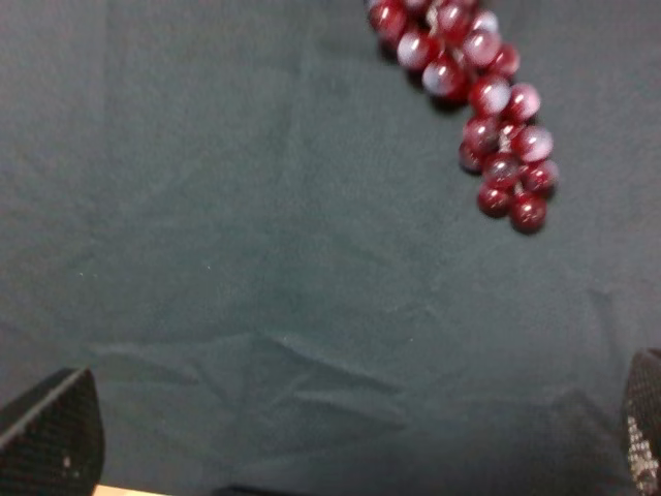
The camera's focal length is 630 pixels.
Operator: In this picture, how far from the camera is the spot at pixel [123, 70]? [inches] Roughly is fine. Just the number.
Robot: 14
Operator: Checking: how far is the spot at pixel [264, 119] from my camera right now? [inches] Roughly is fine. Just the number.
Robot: 14
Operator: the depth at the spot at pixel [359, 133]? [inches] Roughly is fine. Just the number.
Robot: 14
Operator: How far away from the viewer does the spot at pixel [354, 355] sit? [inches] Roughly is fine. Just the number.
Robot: 14
